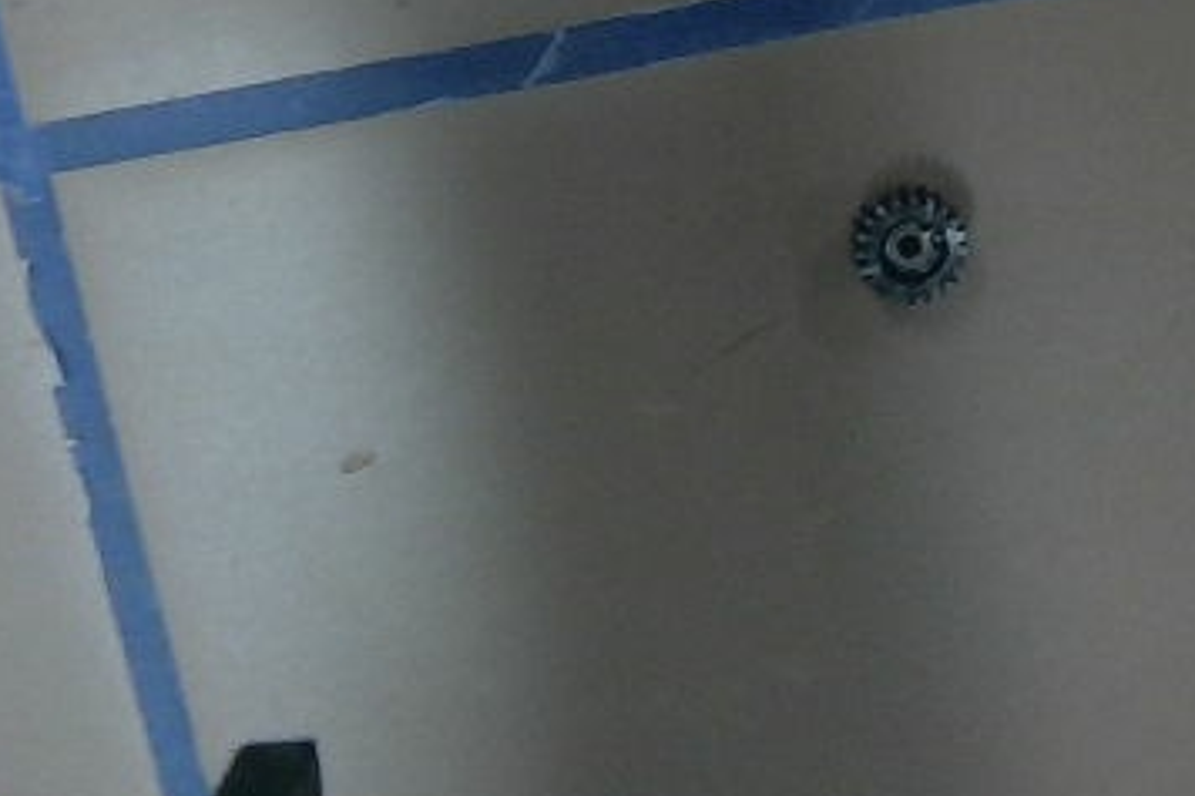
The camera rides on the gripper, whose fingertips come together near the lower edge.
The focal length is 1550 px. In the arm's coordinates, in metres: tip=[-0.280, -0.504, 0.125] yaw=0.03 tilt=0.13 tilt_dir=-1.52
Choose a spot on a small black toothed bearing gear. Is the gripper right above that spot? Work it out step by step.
Small black toothed bearing gear: pixel (907, 233)
Spot straight below the gripper: (730, 346)
Error right in the image ≈ 0.034 m
Error up in the image ≈ 0.022 m
Image right, in the arm's axes = (cos(yaw), sin(yaw)) = (cos(0.03), sin(0.03)) = (1.000, 0.030)
Image up, in the arm's axes = (-sin(yaw), cos(yaw)) = (-0.030, 1.000)
Move = error right × image right + error up × image up = 0.034 × (1.000, 0.030) + 0.022 × (-0.030, 1.000) = (0.033, 0.023) m
Target = tip + move = (-0.280, -0.504) + (0.033, 0.023) = (-0.247, -0.481) m
Distance to move = √(0.033² + 0.023²) = 0.040 m
Lined up (within 0.02 m)? 0.040 ≥ 0.02, so no
